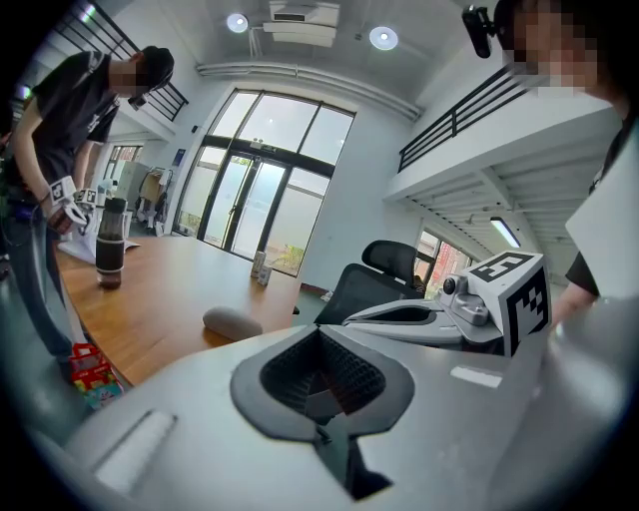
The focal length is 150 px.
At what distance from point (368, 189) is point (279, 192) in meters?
1.903

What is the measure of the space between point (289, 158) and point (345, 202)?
1.584 meters

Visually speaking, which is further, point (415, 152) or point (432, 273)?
point (432, 273)

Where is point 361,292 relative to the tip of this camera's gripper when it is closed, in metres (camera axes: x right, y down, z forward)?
(0.231, 0.178, 0.706)

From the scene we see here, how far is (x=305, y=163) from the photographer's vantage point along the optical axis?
2981mm

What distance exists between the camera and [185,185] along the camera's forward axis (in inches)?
110.64

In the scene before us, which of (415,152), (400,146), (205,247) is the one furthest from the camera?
(400,146)

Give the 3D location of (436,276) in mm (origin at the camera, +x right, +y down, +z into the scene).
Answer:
(3074, 658, 3346)

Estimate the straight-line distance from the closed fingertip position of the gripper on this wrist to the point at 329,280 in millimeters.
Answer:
3057

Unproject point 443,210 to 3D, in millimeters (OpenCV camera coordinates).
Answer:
(2565, -866, 2539)

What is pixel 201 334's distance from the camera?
11.31 inches

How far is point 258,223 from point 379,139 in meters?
3.292

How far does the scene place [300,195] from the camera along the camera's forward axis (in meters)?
3.116

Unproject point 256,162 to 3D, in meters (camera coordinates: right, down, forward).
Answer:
(-1.428, -2.030, 2.967)

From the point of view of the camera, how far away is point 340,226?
2998 mm

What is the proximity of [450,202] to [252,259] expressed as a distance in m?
4.148

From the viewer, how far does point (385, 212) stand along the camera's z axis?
297.6cm

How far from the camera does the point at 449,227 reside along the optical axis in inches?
117.85

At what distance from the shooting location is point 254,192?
306.3 centimetres

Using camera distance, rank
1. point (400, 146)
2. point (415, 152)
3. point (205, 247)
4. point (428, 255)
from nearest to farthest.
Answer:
point (205, 247) < point (415, 152) < point (400, 146) < point (428, 255)

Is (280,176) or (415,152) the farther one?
(280,176)

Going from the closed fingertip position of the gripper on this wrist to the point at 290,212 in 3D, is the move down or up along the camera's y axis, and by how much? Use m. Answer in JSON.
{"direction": "up", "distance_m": 0.912}

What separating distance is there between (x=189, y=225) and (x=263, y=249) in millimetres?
2060

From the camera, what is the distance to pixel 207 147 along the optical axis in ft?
9.207

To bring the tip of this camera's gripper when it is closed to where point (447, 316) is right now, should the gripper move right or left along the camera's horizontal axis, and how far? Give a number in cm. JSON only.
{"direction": "right", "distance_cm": 10.8}

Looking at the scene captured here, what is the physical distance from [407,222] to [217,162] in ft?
15.219
